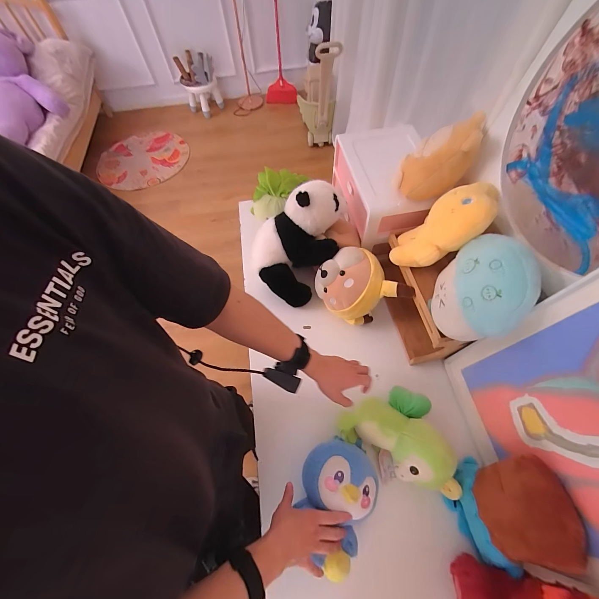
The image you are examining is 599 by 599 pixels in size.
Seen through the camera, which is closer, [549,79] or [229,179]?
[549,79]

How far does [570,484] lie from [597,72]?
2.077 feet

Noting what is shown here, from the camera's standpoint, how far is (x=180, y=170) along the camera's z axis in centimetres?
234.1

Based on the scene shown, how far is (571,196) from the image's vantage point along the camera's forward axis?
1.525ft

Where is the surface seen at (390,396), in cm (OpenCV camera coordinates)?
(21.4, 22.7, 65.2)

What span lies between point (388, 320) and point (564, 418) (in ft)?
1.314

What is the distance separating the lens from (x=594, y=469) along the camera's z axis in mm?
418

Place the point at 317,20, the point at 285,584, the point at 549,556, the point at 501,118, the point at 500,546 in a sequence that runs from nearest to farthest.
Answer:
the point at 549,556 < the point at 500,546 < the point at 501,118 < the point at 285,584 < the point at 317,20

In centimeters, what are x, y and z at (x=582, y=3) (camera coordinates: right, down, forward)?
(40.9, -42.8, 40.2)

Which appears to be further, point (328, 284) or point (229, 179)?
point (229, 179)

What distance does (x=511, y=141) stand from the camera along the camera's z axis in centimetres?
54.7

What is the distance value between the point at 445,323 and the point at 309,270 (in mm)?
423

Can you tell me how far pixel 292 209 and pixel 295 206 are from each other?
12 mm

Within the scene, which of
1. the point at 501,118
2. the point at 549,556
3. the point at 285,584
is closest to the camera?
the point at 549,556

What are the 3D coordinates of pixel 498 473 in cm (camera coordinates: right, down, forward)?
(36.0, 31.4, 50.3)

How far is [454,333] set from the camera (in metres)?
0.566

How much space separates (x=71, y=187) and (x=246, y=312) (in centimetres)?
25.5

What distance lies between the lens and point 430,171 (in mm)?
618

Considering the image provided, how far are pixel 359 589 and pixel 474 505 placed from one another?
304mm

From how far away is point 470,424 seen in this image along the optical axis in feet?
2.123

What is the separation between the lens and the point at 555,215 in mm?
492

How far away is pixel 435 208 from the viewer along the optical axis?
0.621 metres

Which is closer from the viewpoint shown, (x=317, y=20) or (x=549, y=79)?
(x=549, y=79)
